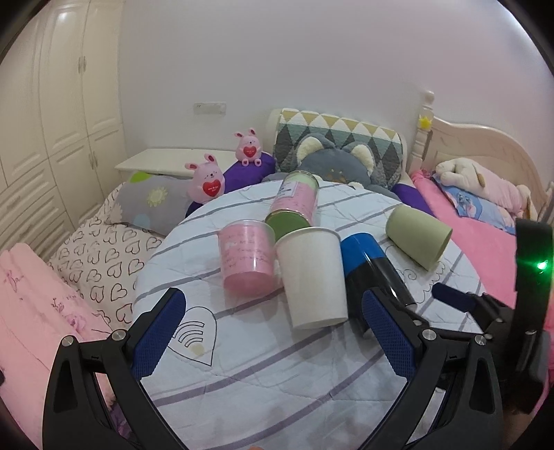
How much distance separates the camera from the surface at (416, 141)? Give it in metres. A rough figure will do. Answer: Roughly 0.95 metres.
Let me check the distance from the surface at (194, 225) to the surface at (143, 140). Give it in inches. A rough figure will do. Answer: Roughly 66 inches.
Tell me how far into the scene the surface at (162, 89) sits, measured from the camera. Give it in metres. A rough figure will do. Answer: Roughly 1.17 metres.
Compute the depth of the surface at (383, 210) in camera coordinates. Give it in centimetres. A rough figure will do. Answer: Roughly 40 centimetres.
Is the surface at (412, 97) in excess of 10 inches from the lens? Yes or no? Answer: Yes.
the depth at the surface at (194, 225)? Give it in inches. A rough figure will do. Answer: Roughly 13 inches.
